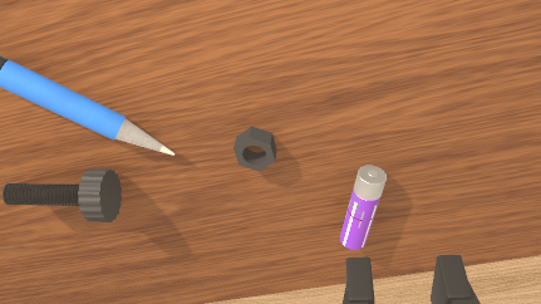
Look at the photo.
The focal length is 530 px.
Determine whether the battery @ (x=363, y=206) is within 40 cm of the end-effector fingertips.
yep
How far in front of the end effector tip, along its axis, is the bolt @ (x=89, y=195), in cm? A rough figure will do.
19 cm
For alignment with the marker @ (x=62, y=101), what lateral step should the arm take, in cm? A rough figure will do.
19 cm left
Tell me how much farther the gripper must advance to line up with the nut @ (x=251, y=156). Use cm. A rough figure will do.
21 cm
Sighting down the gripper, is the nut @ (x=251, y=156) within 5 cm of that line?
nope
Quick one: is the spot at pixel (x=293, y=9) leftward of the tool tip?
yep
